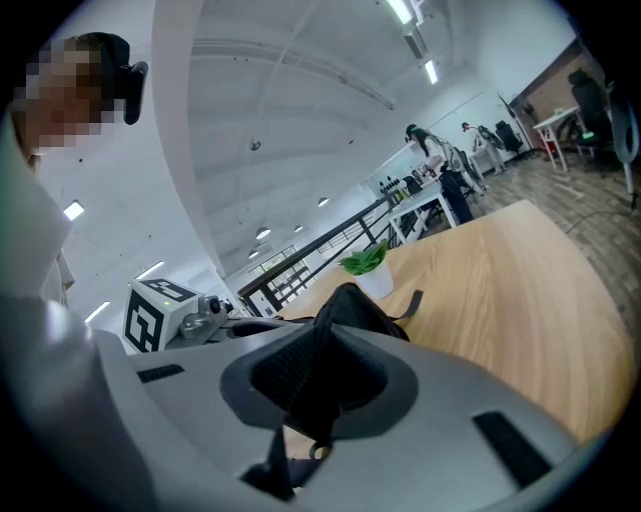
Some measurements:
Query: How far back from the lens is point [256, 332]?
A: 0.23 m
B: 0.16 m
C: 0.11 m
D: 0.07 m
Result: B
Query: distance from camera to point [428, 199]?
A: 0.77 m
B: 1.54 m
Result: B
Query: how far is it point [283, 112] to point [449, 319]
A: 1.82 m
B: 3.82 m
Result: B
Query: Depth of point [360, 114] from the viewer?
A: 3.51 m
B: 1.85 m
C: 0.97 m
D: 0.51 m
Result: A
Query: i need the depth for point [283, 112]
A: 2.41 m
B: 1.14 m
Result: A
